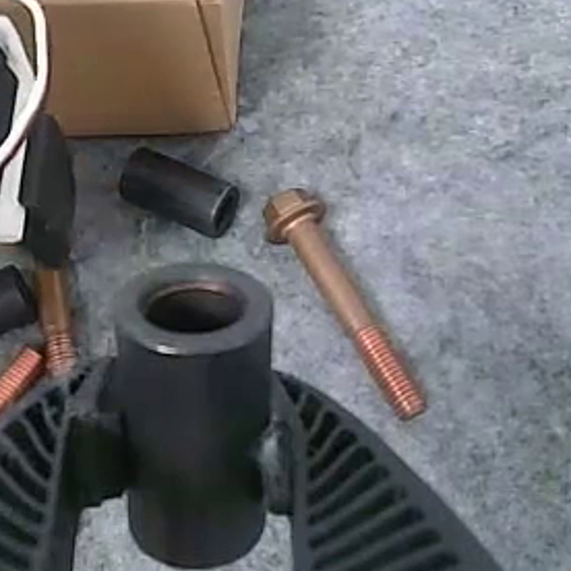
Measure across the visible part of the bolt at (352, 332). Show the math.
Real size ~ 7.1 cm
Edge pixels: (282, 193), (393, 411)
Apparent size = sqrt((393 - 282)**2 + (411 - 193)**2) = 245 px
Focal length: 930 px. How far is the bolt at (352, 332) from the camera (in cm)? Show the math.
Depth = focal length * real size / apparent size = 930 * 7.1 / 245 = 27.0 cm
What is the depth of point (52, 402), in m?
0.122
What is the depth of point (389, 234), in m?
0.287
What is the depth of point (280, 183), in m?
0.300
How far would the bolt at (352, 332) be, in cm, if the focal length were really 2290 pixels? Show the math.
Depth = focal length * real size / apparent size = 2290 * 7.1 / 245 = 66.4 cm
